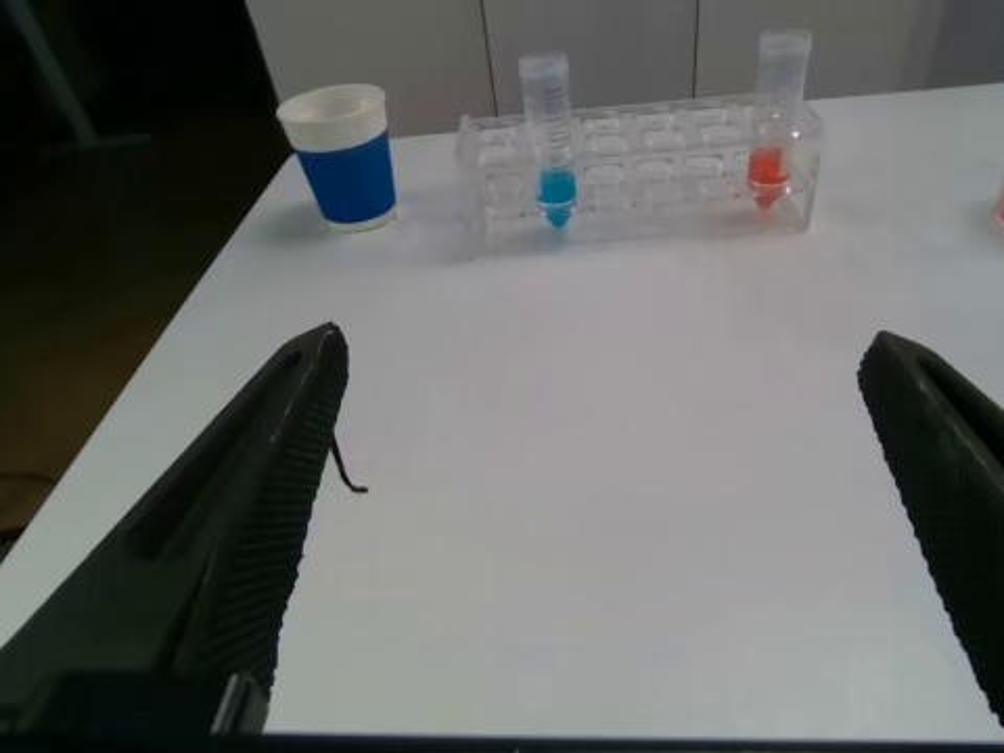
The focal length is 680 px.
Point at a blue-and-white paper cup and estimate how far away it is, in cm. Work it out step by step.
Position in the image: (350, 199)
Opposite edges: (328, 86), (344, 231)
Apparent span = sqrt((344 - 328)^2 + (231 - 86)^2) = 146 px
Actual span: about 10.9 cm
Depth = focal length * actual span / apparent span = 680 * 10.9 / 146 = 50.8 cm
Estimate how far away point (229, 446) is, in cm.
8.8
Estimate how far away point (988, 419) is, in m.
0.089
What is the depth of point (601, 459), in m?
0.326
